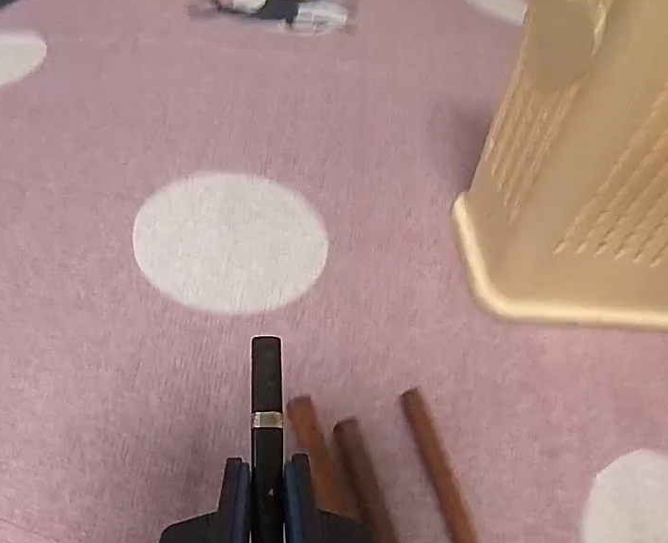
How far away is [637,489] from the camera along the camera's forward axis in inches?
6.77

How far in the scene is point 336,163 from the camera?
24.9 cm

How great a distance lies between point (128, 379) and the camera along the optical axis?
16.7 centimetres

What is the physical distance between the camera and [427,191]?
9.74 inches

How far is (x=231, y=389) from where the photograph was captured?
171 millimetres

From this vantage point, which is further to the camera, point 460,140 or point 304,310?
point 460,140

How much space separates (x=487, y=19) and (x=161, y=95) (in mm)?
260

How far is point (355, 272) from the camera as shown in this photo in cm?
21.0

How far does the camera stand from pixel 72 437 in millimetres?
151

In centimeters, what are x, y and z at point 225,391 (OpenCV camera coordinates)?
(-3.3, 3.6, 17.0)

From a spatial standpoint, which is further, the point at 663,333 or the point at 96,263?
the point at 663,333

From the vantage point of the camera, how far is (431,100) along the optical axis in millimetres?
299

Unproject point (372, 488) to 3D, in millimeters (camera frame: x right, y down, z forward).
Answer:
(12, 61, 156)

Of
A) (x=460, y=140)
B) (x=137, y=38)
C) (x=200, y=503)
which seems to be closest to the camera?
(x=200, y=503)

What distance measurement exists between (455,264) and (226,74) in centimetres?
15.4

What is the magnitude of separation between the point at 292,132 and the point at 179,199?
0.067 meters

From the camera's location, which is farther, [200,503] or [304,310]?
[304,310]

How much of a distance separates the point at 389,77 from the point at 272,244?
14.6 cm

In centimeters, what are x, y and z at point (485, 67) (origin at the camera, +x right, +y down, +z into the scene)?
(9.7, -12.9, 33.9)

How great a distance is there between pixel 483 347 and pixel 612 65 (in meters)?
0.107

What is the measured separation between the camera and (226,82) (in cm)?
27.8

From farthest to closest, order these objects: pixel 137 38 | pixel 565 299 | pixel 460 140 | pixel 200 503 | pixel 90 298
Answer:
pixel 137 38 → pixel 460 140 → pixel 565 299 → pixel 90 298 → pixel 200 503
